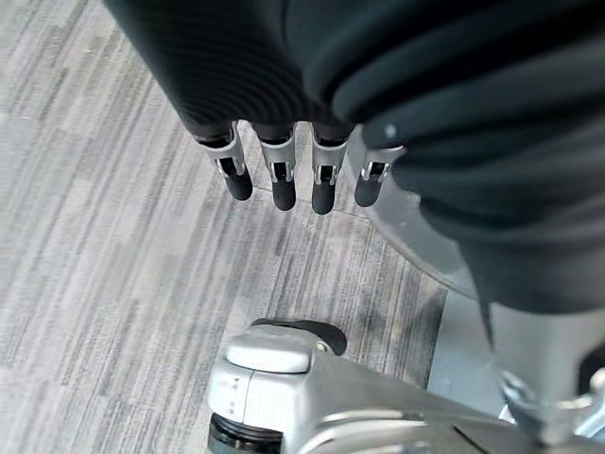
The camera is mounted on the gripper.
How far from point (292, 305) is point (132, 267), in metres? Return JSON. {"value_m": 0.300}
What's the depth to point (74, 227), in metres? Return JSON. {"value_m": 0.547}
distance point (434, 432) and point (182, 300)
In metres, please. Return JSON. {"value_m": 0.504}
Distance from camera to point (292, 305): does it exceed 0.8 metres? Return JSON. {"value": false}
Point (3, 236) is how far from the camera, in metres? Return JSON. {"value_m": 0.534}
